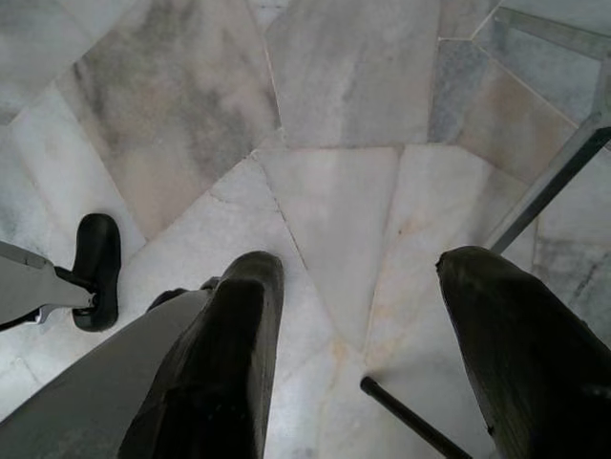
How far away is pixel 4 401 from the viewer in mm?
672

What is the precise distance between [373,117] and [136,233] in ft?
1.455

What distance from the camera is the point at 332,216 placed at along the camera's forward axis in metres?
0.650

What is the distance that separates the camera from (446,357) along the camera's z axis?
656 millimetres

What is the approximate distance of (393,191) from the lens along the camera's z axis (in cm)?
64.8

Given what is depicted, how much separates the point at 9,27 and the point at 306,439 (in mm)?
857

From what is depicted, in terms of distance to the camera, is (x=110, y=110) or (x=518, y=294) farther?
(x=110, y=110)

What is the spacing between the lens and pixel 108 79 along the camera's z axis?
0.640 m

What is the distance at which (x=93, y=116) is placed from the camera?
0.643 metres

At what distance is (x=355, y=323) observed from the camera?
0.658 meters

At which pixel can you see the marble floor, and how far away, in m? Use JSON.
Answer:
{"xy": [334, 142], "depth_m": 0.643}

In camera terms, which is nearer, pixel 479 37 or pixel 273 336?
pixel 273 336

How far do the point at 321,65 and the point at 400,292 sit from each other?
0.399 meters

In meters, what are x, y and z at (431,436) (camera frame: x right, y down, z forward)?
(0.166, 0.278, 0.517)

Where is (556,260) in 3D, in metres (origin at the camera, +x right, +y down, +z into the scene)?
(0.421, 0.055, 0.654)

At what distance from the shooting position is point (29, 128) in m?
0.648

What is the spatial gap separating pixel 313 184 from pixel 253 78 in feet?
0.655

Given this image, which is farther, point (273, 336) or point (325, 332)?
point (325, 332)
